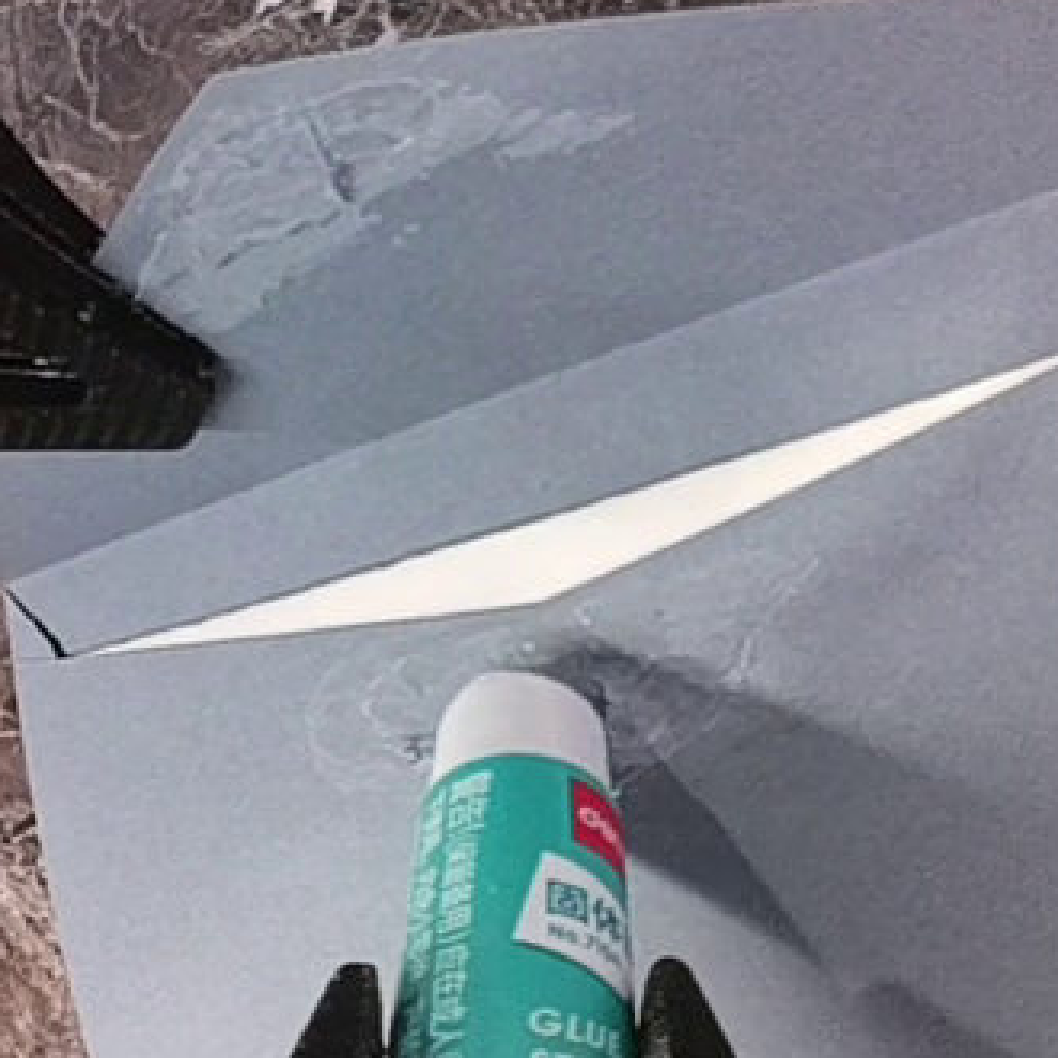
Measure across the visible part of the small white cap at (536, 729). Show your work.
True span ≈ 1.9 cm
Endpoints: (441, 726), (605, 732)
Apparent span = √((605 - 441)² + (732 - 726)²) = 164 px
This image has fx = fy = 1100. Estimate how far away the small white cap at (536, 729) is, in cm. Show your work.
Distance = focal length · true span / apparent span = 1100 · 1.9 / 164 = 12.7 cm
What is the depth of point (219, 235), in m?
0.126
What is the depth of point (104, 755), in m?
0.179
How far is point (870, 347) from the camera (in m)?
0.129
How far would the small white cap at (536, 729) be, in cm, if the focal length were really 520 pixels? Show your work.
Distance = focal length · true span / apparent span = 520 · 1.9 / 164 = 6.0 cm
